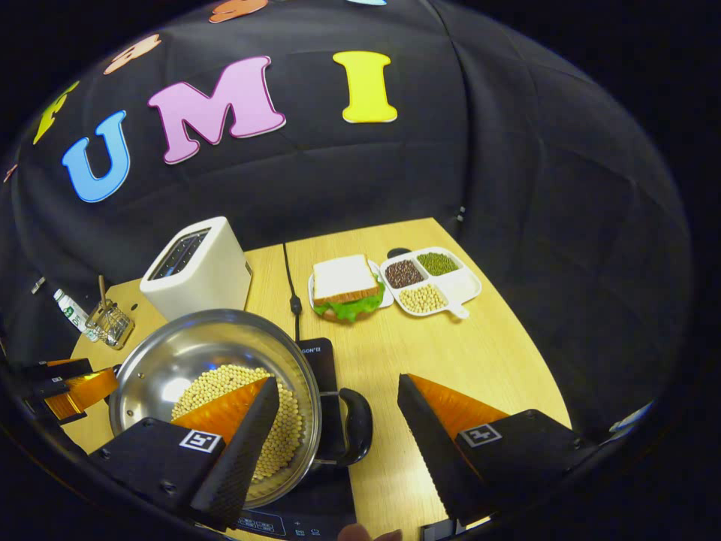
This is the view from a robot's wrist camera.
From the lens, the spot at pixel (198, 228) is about 382 millimeters away.
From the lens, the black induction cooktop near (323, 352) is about 277 millimeters away.
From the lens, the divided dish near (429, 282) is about 388 millimeters away.
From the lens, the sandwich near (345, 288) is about 360 millimeters away.
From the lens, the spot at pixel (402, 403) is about 126 millimeters away.
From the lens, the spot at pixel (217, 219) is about 405 millimeters away.
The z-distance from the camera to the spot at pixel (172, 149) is 434 millimeters.
